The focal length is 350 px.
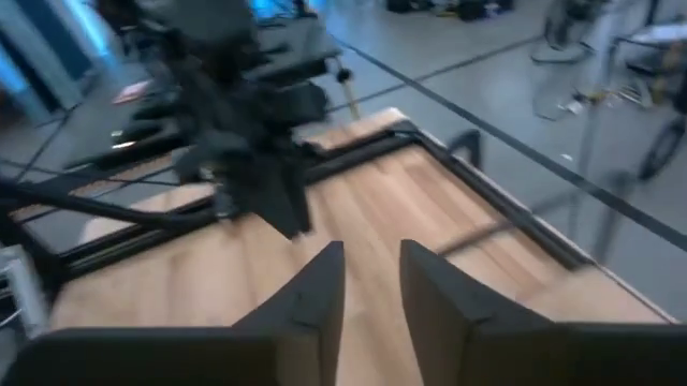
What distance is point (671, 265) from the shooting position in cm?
126.9

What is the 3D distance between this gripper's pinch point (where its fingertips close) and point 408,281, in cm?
1.7

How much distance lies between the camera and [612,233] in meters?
1.425

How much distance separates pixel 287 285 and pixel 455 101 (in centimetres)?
274.0

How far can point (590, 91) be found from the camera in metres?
2.268

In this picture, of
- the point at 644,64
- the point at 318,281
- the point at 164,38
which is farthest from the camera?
the point at 644,64

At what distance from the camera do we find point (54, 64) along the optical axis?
4.150 metres

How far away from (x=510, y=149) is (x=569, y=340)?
2.190 m

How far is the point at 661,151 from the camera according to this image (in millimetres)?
1624

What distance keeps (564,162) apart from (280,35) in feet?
5.182

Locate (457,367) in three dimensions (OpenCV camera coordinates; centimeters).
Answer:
(2.2, 3.3, 6.6)

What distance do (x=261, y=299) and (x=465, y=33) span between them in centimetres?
390.6

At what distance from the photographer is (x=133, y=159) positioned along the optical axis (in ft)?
2.917

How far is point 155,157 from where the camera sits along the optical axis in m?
0.910

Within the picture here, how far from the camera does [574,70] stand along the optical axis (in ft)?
8.391

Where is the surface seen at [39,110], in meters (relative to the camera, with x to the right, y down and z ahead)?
(-3.595, -1.011, 4.113)

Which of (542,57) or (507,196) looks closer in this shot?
(507,196)

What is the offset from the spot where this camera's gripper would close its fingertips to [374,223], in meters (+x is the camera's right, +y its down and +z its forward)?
(0.043, 0.027, 0.469)

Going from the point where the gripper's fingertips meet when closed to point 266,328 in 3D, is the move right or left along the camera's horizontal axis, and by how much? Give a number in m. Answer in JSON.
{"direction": "left", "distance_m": 0.023}

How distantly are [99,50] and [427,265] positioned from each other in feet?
18.660

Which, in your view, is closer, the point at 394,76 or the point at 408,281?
the point at 408,281

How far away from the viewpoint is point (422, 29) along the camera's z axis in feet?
13.322

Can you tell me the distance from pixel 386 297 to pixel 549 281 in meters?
0.204

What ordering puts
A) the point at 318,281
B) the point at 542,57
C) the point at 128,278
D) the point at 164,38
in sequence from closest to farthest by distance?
the point at 318,281 → the point at 164,38 → the point at 128,278 → the point at 542,57

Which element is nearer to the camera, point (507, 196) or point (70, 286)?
point (507, 196)

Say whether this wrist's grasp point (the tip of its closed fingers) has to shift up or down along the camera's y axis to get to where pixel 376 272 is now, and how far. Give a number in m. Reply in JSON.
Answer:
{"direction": "down", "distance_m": 0.092}

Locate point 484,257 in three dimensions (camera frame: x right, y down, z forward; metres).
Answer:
(0.198, 0.086, 0.482)
